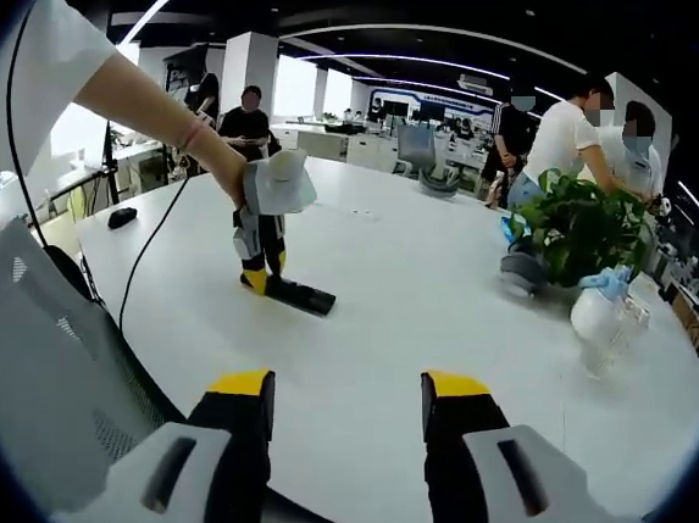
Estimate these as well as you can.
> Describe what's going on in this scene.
In a busy open office, someone reaches in from the left with a hand-held gripper, its tips at a long black object on a large white table. A leafy green plant sits on the right side of the table, and several people are standing or sitting around the room. The jaws of the camera's own gripper, black with yellow tips, are open at the bottom of the view.
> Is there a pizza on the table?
No, there's no pizza.
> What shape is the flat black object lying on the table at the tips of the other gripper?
Rectangular
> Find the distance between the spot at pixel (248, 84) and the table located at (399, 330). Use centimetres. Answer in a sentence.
My estimate is 514.9 cm.
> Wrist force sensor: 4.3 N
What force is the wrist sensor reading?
The wrist sensor is reading 4.3 N.
